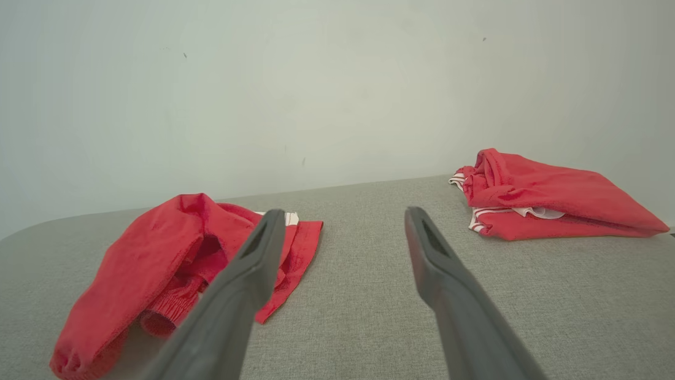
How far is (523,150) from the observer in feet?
2.032

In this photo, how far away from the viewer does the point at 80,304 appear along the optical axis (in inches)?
9.39

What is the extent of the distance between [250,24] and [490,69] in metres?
0.457

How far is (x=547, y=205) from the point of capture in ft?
1.057

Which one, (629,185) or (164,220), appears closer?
(164,220)

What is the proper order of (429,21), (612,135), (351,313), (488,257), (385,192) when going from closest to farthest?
1. (351,313)
2. (488,257)
3. (385,192)
4. (429,21)
5. (612,135)

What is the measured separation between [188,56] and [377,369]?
2.024ft

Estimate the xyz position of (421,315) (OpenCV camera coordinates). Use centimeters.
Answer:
(7.3, 10.8, 25.7)

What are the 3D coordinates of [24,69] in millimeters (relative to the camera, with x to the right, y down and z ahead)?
(-649, -249, 623)

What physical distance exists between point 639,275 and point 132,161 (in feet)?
2.858

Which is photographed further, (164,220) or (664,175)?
(664,175)

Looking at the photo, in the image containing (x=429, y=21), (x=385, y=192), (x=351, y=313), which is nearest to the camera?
(x=351, y=313)

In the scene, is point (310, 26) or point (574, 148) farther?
point (574, 148)

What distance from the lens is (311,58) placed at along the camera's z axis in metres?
0.570

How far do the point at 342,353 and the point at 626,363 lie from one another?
0.208m

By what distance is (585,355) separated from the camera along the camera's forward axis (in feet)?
0.677

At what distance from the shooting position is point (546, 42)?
0.526 metres

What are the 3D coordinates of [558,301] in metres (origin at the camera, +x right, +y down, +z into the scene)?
(0.191, 0.097, 0.247)

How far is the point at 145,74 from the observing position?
60.6cm

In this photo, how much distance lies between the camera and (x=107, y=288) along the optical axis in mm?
241

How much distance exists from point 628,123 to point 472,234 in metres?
0.547

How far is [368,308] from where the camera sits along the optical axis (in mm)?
270

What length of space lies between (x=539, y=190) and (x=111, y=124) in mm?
800
